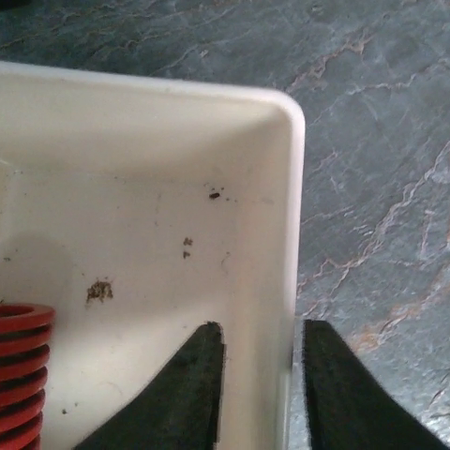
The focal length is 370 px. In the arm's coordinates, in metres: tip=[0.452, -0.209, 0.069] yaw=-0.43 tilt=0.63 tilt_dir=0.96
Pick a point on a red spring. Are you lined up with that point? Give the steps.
Red spring: at (4, 351)
Going straight down, the gripper lands at: (268, 357)
Offset right in the image: about -0.077 m
Offset up in the image: about 0.000 m
Image right, in the arm's axes = (cos(yaw), sin(yaw)) = (cos(-0.43), sin(-0.43)) = (0.909, -0.417)
Image up, in the arm's axes = (-sin(yaw), cos(yaw)) = (0.417, 0.909)
Move = offset right * image right + offset up * image up = -0.077 * (0.909, -0.417) + 0.000 * (0.417, 0.909) = (-0.070, 0.032) m
Goal = tip + move = (0.452, -0.209) + (-0.070, 0.032) = (0.382, -0.177) m
Distance to move = sqrt((-0.070)^2 + 0.032^2) = 0.077 m
Lined up (within 0.02 m)? 0.077 >= 0.02, so no
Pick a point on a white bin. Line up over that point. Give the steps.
White bin: at (92, 172)
Going straight down, the gripper lands at: (268, 357)
Offset right in the image: about -0.064 m
Offset up in the image: about 0.063 m
Image right, in the arm's axes = (cos(yaw), sin(yaw)) = (cos(-0.43), sin(-0.43)) = (0.909, -0.417)
Image up, in the arm's axes = (-sin(yaw), cos(yaw)) = (0.417, 0.909)
Move = offset right * image right + offset up * image up = -0.064 * (0.909, -0.417) + 0.063 * (0.417, 0.909) = (-0.032, 0.084) m
Goal = tip + move = (0.452, -0.209) + (-0.032, 0.084) = (0.420, -0.125) m
Distance to move = sqrt((-0.032)^2 + 0.084^2) = 0.090 m
Already lined up (within 0.02 m)? 0.090 >= 0.02, so no
